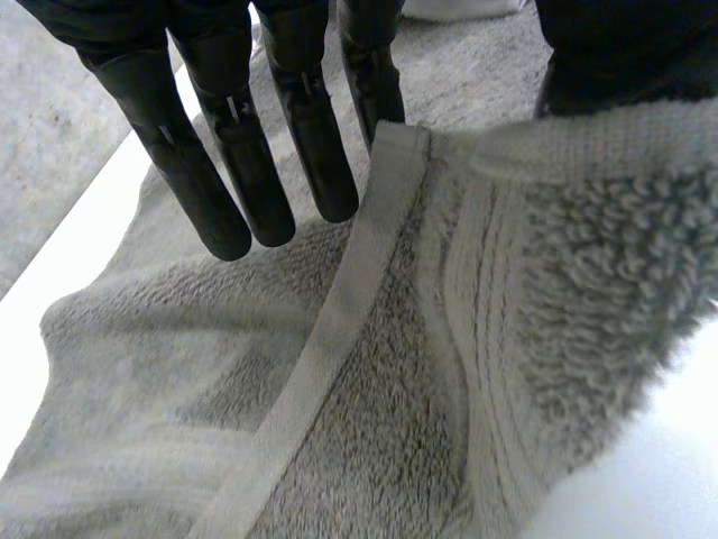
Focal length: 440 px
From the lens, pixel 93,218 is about 503 millimetres away.
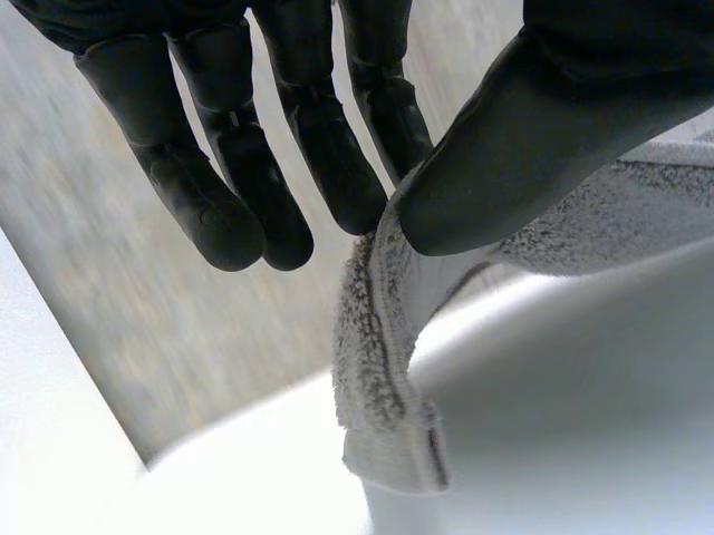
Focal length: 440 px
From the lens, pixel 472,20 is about 616 millimetres away.
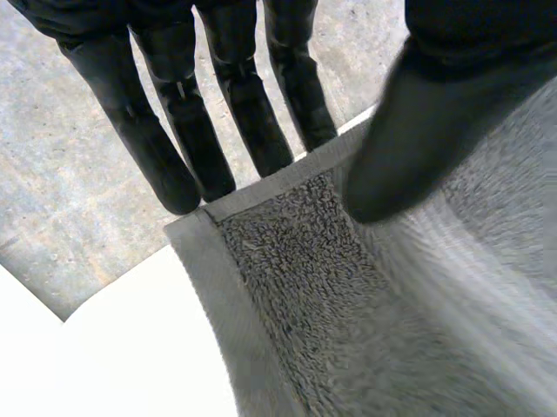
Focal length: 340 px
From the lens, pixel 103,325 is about 412 millimetres away.
